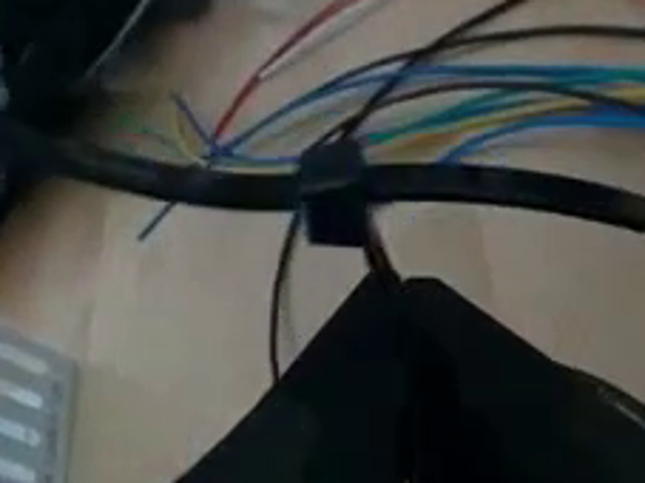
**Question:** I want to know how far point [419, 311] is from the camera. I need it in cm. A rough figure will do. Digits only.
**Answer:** 9

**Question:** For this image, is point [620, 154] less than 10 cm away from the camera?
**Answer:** no

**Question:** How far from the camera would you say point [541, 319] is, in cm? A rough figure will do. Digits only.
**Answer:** 23

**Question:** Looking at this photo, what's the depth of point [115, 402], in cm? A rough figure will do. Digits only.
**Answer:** 33

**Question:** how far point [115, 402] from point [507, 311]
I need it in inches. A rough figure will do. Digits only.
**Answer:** 6

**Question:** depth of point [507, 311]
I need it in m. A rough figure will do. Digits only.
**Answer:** 0.23

